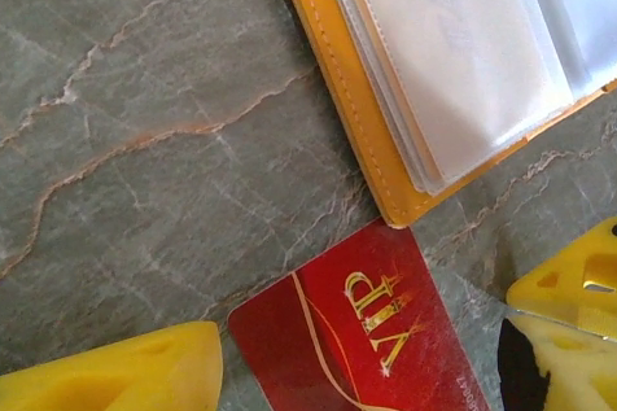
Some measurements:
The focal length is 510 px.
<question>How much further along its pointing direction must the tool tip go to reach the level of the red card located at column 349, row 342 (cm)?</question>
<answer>2.7 cm.</answer>
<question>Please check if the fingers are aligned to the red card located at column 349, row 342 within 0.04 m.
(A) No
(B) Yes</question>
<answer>B</answer>
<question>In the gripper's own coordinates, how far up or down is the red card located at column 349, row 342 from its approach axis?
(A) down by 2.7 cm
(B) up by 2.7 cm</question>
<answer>A</answer>
